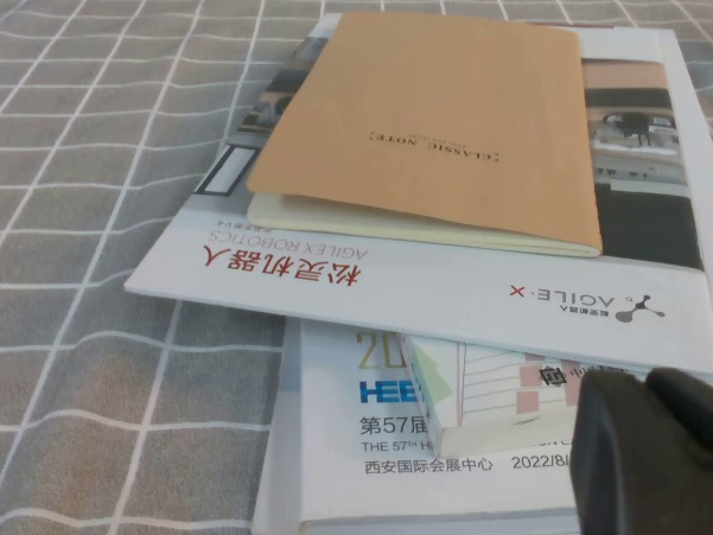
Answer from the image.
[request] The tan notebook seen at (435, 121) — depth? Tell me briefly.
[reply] Looking through the camera, the tan notebook seen at (435, 121) is about 34.5 cm away.
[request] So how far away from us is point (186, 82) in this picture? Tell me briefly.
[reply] Point (186, 82) is at a depth of 49.1 cm.
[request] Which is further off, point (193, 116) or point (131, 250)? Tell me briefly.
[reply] When point (193, 116) and point (131, 250) are compared by camera distance, the farther is point (193, 116).
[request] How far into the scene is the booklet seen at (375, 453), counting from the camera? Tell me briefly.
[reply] The camera is separated from the booklet seen at (375, 453) by 24.3 cm.
